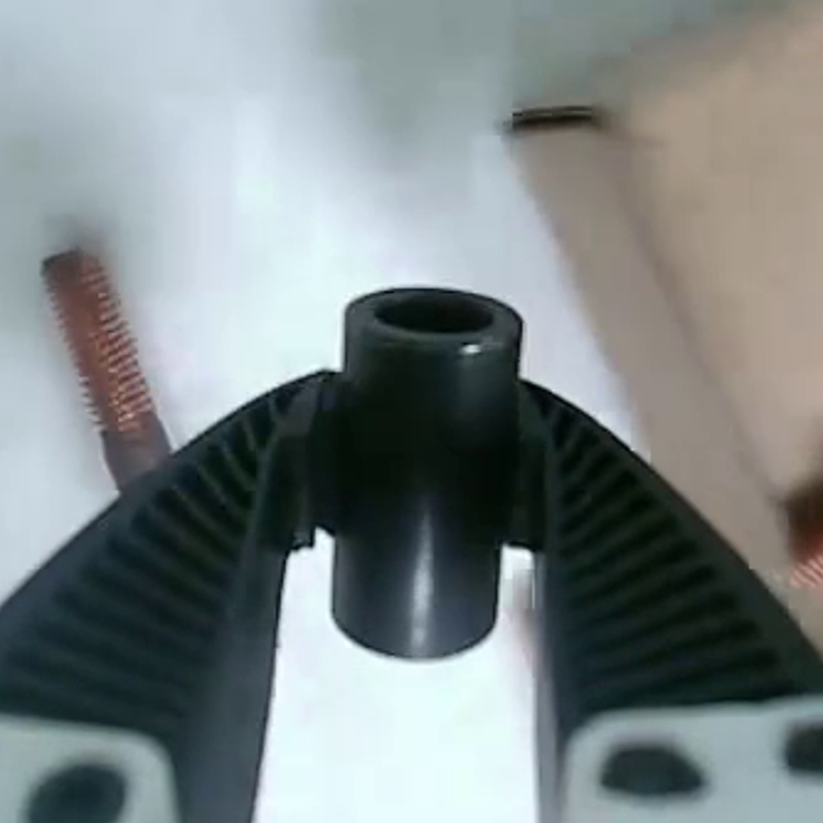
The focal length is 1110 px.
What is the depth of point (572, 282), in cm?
18.3
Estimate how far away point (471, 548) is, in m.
0.127
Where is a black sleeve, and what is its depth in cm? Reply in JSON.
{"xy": [429, 513], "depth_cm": 12.5}
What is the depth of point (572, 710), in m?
0.084
